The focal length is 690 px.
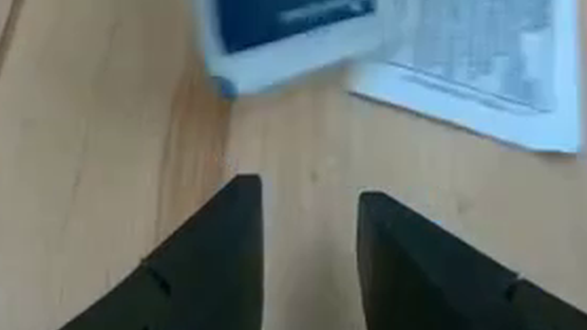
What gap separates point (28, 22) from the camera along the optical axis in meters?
0.129

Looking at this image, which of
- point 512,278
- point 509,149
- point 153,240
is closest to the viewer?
point 512,278

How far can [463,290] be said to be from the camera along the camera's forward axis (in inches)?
2.94

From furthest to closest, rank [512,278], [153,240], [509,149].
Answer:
1. [509,149]
2. [153,240]
3. [512,278]

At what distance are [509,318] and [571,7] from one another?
0.391 feet

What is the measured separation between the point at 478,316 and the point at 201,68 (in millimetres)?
81

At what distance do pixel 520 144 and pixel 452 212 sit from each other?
2.4 cm

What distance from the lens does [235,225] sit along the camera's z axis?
92mm

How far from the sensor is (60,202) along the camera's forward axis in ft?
0.379

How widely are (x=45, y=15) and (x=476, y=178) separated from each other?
9.1cm

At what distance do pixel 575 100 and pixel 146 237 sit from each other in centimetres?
9.7

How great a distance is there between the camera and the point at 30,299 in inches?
4.24

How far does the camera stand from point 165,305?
69 millimetres

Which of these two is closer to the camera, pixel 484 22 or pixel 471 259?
pixel 471 259

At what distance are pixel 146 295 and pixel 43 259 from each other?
0.156 feet

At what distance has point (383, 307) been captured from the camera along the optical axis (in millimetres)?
94

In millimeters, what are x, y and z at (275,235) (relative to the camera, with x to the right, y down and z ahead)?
(-3, 12, 122)

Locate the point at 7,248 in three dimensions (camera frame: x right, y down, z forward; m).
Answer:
(-0.047, 0.014, 0.110)

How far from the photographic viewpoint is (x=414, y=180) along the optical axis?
0.440 feet

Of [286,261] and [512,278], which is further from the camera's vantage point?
[286,261]

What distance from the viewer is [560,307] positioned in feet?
0.236

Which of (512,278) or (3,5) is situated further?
(3,5)

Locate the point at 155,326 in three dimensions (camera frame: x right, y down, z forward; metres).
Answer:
(-0.013, 0.015, 0.065)
